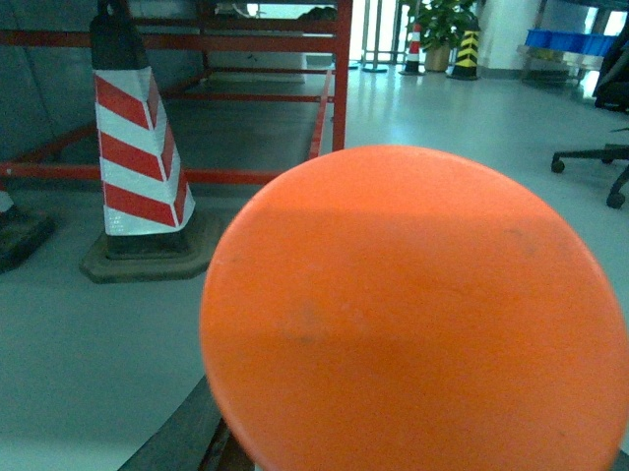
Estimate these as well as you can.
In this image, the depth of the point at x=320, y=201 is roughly 8 centimetres.
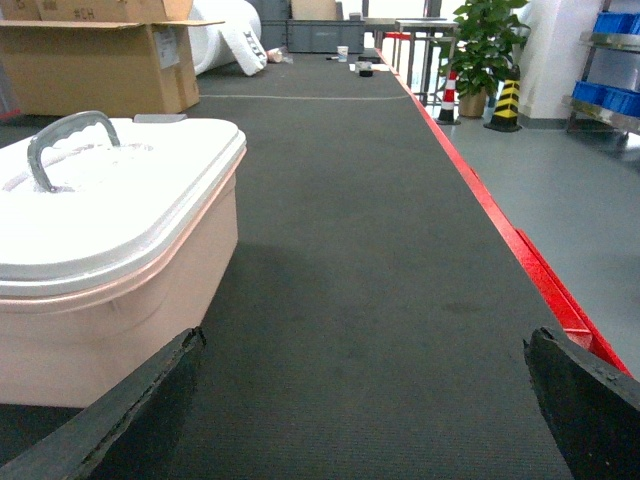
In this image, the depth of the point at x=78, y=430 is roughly 7 centimetres.
